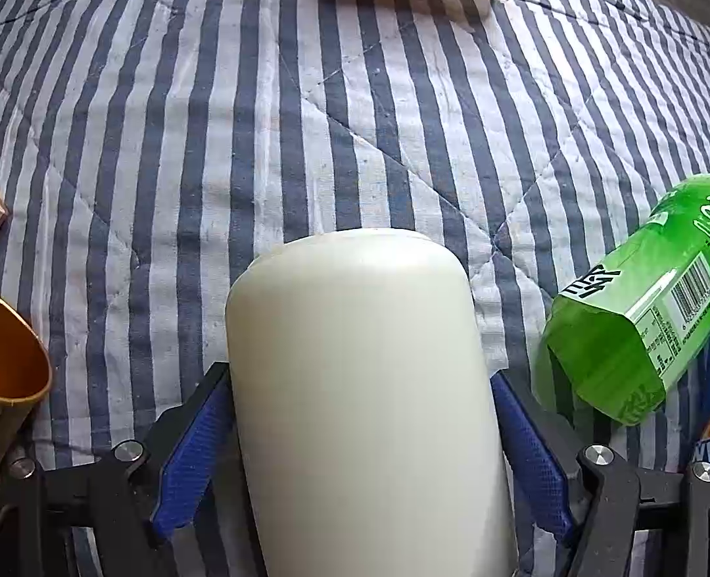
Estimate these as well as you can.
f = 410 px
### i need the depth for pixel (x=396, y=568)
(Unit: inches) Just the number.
2.9

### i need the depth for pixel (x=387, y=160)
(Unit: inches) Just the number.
6.6

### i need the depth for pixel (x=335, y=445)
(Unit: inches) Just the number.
3.2

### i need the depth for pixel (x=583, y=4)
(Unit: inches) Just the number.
8.4

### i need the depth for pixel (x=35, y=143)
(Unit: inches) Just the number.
6.0

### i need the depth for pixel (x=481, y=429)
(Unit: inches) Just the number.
3.6

